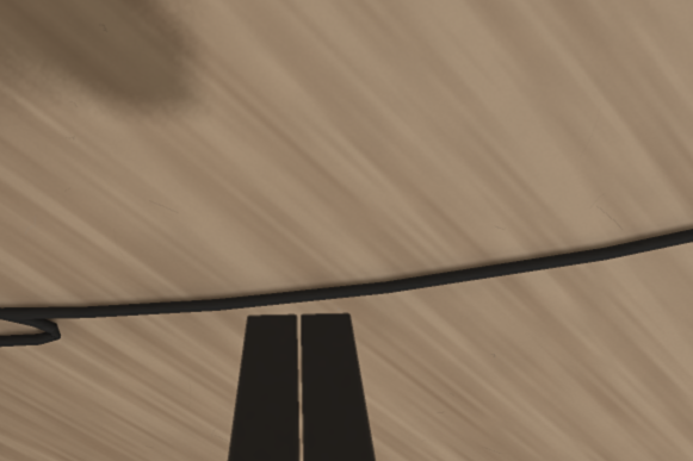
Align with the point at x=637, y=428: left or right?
Right.

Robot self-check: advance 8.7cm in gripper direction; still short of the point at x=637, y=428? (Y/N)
N.

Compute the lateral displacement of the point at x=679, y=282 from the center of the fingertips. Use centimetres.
Right: 11.2cm.

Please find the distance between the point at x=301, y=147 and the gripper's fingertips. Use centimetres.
Approx. 7.2cm.

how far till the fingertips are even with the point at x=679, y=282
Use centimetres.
Approx. 6.8cm.

